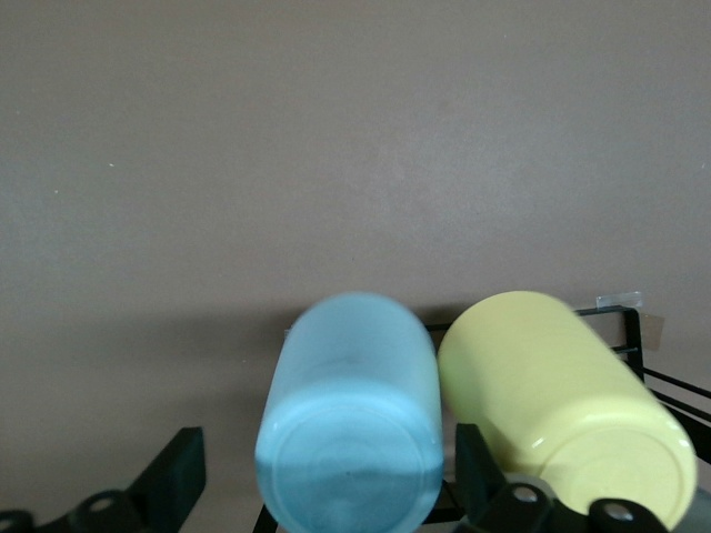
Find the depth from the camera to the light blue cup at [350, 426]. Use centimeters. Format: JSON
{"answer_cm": 13.2}

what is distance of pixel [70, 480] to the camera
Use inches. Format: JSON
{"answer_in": 11.4}

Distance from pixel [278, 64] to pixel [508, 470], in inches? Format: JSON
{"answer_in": 10.4}

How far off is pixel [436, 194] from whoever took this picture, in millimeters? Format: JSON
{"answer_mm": 285}

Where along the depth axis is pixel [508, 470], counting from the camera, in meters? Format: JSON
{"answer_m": 0.135}

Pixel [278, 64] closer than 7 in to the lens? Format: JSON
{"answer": false}

